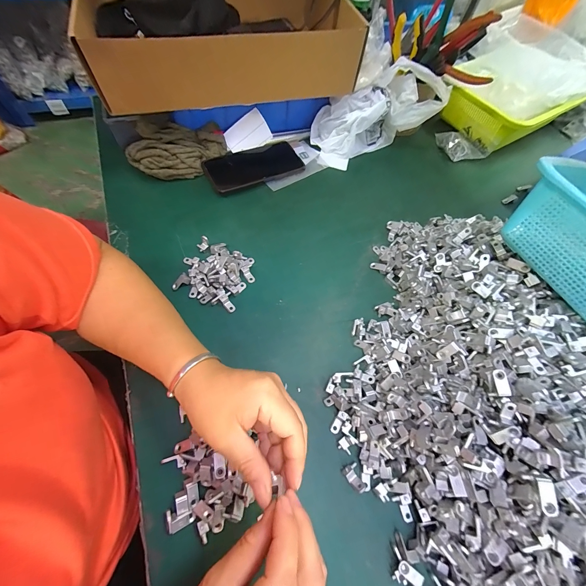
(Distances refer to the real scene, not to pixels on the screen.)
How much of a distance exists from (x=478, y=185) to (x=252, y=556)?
2.030 feet

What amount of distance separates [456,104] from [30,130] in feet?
8.602

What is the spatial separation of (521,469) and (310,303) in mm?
250

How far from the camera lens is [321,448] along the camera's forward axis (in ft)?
0.946

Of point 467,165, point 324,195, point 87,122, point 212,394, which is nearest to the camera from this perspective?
point 212,394

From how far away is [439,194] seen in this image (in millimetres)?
479

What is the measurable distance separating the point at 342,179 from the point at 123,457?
1.658 feet

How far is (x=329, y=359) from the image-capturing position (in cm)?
33.1

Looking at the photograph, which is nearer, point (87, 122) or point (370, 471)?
point (370, 471)

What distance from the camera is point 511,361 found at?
0.253 m

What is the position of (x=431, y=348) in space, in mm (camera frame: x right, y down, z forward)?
(155, 62, 308)

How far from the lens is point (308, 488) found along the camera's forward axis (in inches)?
10.88

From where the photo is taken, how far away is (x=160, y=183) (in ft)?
1.484

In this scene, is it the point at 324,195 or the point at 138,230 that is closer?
the point at 138,230

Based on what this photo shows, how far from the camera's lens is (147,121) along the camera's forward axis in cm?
44.7

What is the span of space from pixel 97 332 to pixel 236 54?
1.260 feet

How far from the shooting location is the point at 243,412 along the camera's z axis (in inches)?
8.10

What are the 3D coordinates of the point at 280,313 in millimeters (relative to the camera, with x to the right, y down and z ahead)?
(-17, 26, 356)

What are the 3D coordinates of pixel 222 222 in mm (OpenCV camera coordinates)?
(-106, -106, 416)

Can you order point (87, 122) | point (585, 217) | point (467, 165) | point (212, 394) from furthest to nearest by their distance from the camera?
point (87, 122) > point (467, 165) > point (585, 217) > point (212, 394)

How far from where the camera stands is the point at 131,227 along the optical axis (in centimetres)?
40.8

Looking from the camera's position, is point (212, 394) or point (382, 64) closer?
point (212, 394)

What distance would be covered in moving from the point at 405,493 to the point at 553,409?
149 mm
